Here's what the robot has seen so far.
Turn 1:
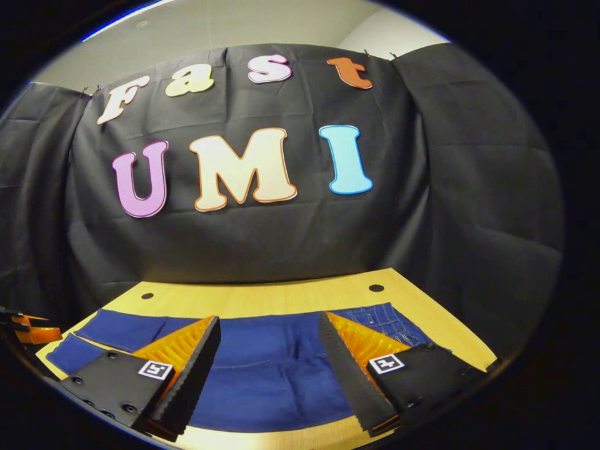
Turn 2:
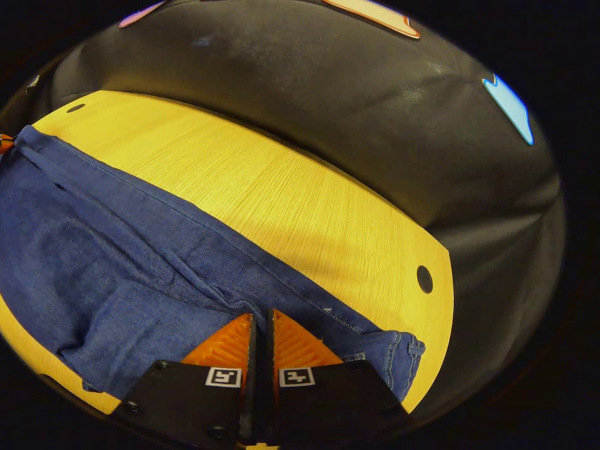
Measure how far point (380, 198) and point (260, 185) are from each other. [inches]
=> ~8.8in
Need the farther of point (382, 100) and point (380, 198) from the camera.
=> point (380, 198)
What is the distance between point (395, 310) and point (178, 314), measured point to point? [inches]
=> ~8.9in
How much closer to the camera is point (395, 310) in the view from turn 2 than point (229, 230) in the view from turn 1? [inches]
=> 16.0in
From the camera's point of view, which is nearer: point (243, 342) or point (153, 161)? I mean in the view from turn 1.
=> point (243, 342)
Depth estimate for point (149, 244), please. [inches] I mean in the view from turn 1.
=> ~22.4in
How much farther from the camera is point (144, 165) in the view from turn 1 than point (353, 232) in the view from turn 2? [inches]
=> 11.1in
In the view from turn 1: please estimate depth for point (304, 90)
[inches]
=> ~23.2in
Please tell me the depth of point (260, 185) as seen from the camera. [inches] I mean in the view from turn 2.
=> ~8.9in
